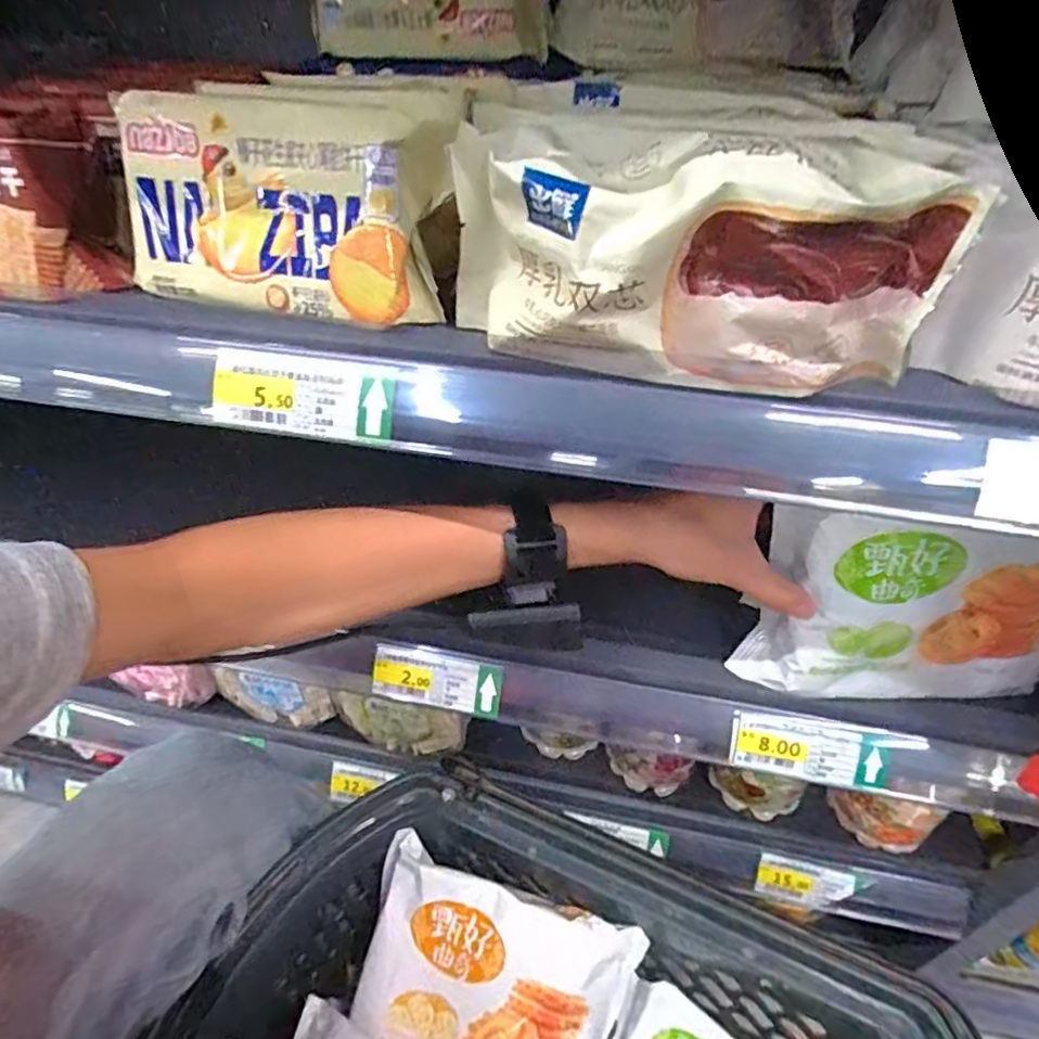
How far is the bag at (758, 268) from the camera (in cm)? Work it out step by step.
Edges: (451, 163), (999, 195)
Real span ≈ 23.1 cm
Span in the image = √((999 - 451)² + (195 - 163)²) = 549 px
Focal length ≈ 630 px
Depth = focal length · real span / span in the image = 630 · 23.1 / 549 = 26.5 cm
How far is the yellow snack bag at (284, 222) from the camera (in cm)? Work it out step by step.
Edges: (122, 160), (449, 192)
Real span ≈ 16.3 cm
Span in the image = √((449 - 122)² + (192 - 160)²) = 329 px
Depth = focal length · real span / span in the image = 630 · 16.3 / 329 = 31.2 cm
